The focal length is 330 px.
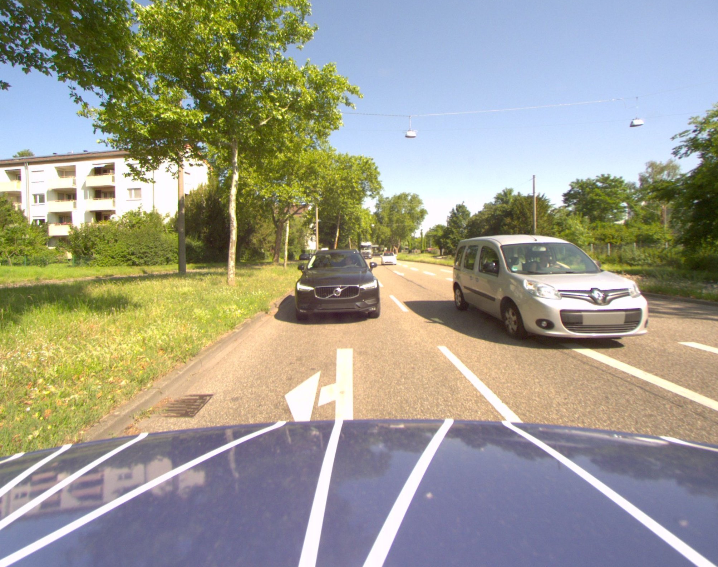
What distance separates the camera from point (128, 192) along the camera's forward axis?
113ft

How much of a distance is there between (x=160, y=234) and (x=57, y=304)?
73.3 feet

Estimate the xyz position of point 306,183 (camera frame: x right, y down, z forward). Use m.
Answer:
(-3.87, -7.26, 22.84)

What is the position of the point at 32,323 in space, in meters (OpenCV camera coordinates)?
(-6.71, 0.83, 6.35)

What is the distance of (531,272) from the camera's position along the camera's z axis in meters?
6.88

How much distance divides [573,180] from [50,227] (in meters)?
73.4

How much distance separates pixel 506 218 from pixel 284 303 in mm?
43467

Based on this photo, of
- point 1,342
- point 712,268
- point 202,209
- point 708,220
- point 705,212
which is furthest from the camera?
point 202,209

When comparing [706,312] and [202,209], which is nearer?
[706,312]

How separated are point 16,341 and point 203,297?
17.3ft

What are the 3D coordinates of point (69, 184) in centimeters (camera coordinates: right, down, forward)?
(-3339, -1131, 3468)

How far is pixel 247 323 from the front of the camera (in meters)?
7.19

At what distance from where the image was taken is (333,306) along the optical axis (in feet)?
22.8

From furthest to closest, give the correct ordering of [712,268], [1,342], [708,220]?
[712,268] > [708,220] > [1,342]

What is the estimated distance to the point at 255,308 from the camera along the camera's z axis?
28.5 ft

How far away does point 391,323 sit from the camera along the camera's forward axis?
297 inches

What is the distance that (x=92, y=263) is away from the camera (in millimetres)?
22909

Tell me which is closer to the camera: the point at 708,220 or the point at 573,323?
the point at 573,323

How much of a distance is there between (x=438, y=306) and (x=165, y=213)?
36202 millimetres

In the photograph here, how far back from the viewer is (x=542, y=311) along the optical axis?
499cm

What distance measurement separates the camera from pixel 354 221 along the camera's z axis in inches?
2150

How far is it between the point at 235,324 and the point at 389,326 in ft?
10.8

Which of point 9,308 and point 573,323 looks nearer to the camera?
point 573,323
